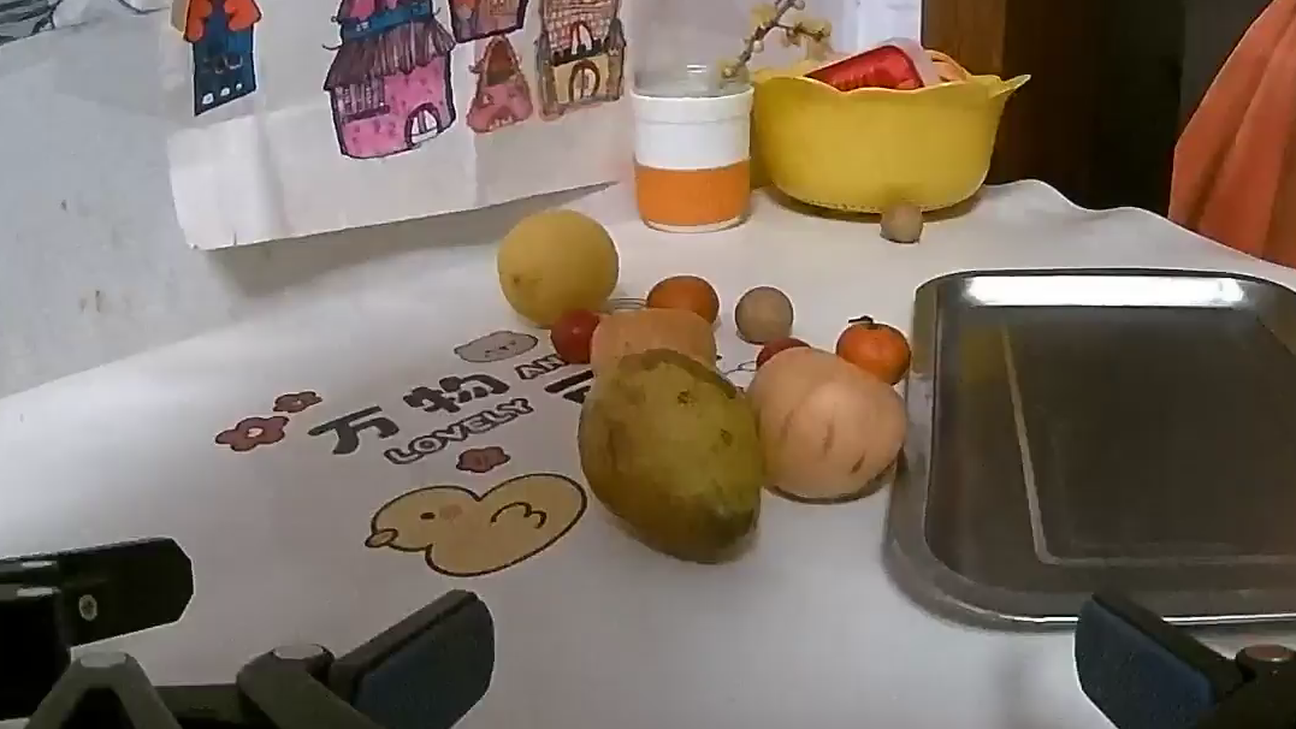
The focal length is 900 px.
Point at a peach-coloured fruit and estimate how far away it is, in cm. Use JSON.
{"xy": [829, 437], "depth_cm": 26.3}
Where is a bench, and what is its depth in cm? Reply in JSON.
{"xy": [655, 663], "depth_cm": 21.3}
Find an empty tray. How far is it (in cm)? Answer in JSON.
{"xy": [1208, 440], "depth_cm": 31.3}
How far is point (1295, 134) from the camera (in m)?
0.749
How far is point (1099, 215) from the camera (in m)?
0.654
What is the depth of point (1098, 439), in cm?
32.0
